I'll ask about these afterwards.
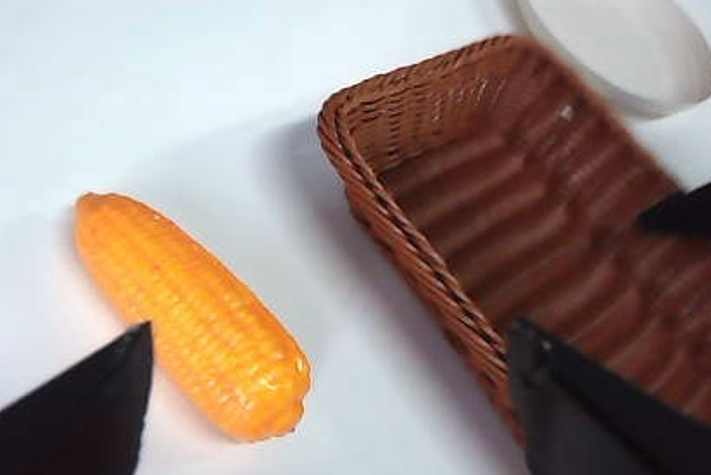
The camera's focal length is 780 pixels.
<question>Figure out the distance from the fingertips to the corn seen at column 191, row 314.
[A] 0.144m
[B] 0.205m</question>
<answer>[B] 0.205m</answer>
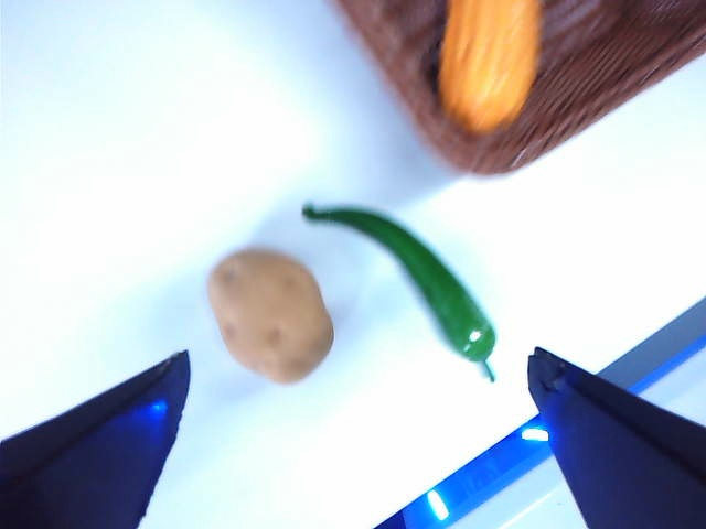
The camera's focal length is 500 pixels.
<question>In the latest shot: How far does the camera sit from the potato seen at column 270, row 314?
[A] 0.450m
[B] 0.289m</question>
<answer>[B] 0.289m</answer>
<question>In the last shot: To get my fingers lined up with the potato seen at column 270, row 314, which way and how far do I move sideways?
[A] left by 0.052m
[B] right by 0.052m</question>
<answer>[A] left by 0.052m</answer>
